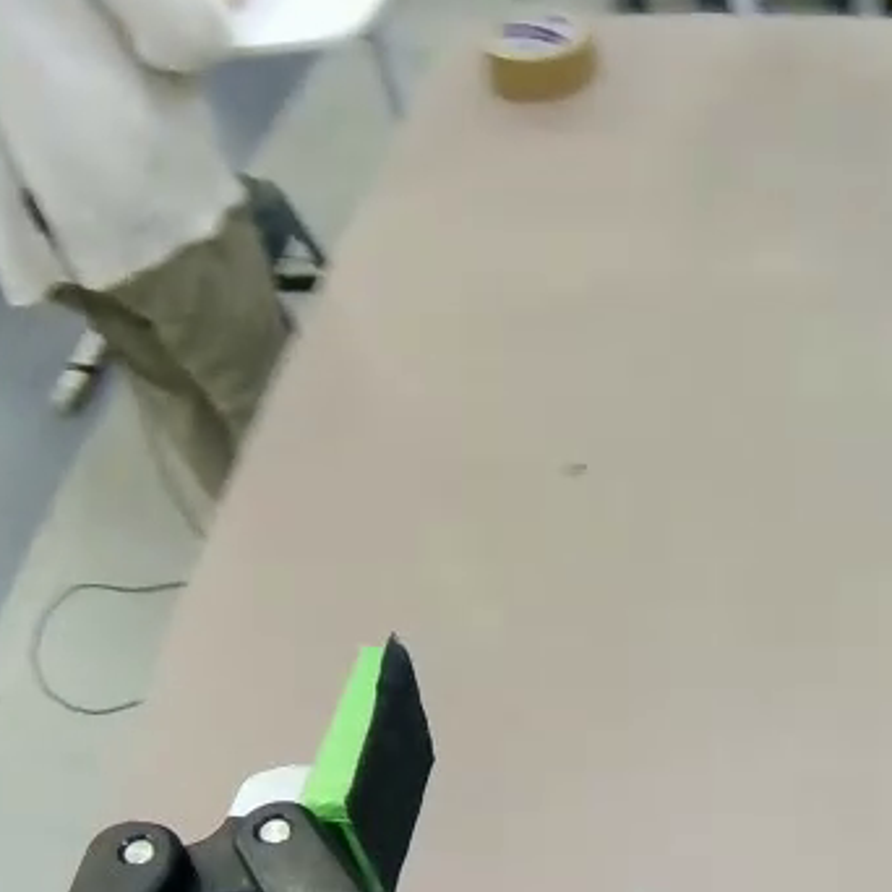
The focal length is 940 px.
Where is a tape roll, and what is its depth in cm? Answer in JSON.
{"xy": [543, 56], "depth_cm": 84.9}
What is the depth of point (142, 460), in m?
1.854
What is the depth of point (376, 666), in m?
0.124
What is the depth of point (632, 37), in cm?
94.1
